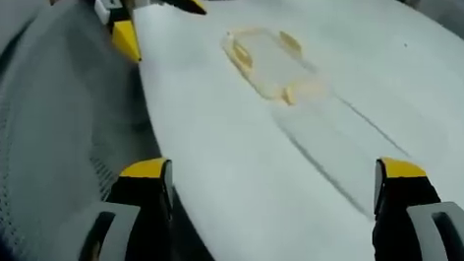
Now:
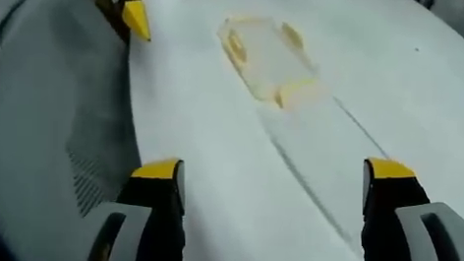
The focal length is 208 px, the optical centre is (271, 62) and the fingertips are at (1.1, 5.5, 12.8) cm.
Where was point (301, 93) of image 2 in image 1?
[305, 91]
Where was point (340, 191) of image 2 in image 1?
[356, 176]
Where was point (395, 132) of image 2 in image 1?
[396, 119]
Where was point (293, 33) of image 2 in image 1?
[291, 40]
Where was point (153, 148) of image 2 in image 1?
[174, 150]
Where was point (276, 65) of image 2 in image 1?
[279, 68]
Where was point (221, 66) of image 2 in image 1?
[227, 73]
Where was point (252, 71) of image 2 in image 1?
[257, 75]
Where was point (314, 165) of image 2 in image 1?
[326, 152]
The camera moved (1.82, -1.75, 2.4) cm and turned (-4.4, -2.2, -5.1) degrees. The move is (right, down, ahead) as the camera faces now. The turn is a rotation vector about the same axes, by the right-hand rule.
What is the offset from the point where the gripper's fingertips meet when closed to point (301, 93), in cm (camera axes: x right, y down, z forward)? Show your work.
In image 1: (305, 91)
Lens distortion: small
With the camera's turn undone = (305, 91) rotated by (4.4, 2.2, 5.1) degrees = (311, 78)
Parallax in y = 78 - 93 = -15 px
Pixels from centre = 78 - 62 = 16 px
Depth = (focal length * move down - pixels from centre * move ahead) / parallax = (208 * (-1.75) - 16 * 2.4) / (-15) = (-364 - 38.4) / (-15) = -402.4 / (-15) = 26.8 cm
Right of the camera = (x - centre x) * depth / focal length = (301 - 271) * 26.8 / 208 = 3.9 cm
Down from the camera = (y - centre y) * depth / focal length = (93 - 62) * 26.8 / 208 = 4.0 cm
From the fingertips = (right, down, depth) - fingertips = (3.9, 4.0, 26.8) - (1.1, 5.5, 12.8) = (2.8, -1.5, 14.0) cm
If I closed now, would that point be between the fingertips? no
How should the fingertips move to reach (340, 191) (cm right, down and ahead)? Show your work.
In image 1: (356, 176)
Lens distortion: too large to triangulate
Depth by eye: about 17.7 cm
Right of the camera: about 7.2 cm
Down from the camera: about 13.3 cm
From the fingertips = (right, down, depth) - fingertips = (7.2, 13.3, 17.7) - (1.1, 5.5, 12.8) = (6.1, 7.8, 4.9) cm
If I closed now, would that point be between the fingertips? no
